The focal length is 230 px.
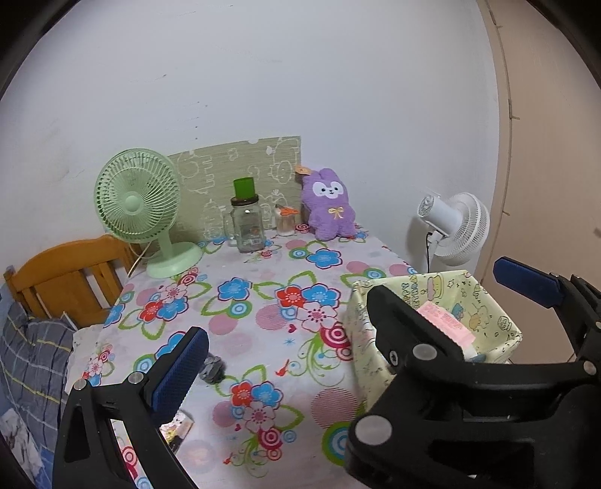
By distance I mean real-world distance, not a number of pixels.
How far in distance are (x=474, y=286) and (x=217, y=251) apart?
596mm

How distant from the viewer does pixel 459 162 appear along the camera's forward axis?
0.791m

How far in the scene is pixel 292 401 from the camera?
250 mm

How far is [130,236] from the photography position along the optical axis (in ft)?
1.346

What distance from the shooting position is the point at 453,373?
46mm

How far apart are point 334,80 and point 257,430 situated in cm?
83.2

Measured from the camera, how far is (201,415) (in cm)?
22.5

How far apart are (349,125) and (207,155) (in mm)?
440

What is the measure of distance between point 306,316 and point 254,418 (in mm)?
193

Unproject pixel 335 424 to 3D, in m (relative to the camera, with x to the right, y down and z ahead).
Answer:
(0.037, 0.185, 0.218)

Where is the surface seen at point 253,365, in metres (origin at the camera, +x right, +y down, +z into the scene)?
(-0.070, 0.144, 0.300)

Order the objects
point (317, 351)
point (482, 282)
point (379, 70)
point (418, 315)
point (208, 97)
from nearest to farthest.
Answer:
point (418, 315) → point (317, 351) → point (208, 97) → point (379, 70) → point (482, 282)

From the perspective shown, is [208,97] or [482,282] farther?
[482,282]

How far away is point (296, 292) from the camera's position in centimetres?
44.1

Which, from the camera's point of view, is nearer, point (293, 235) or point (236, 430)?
point (236, 430)

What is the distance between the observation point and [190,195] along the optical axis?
607 mm

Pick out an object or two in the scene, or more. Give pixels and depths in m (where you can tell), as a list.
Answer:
- purple plush bunny [331, 205]: 0.610 m
- green desk fan [137, 199]: 0.365 m
- wooden headboard [67, 277]
- small orange-lidded jar [284, 219]: 0.638 m
- glass jar [246, 225]
- white floor fan [454, 225]: 0.682 m

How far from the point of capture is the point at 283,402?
0.815 feet
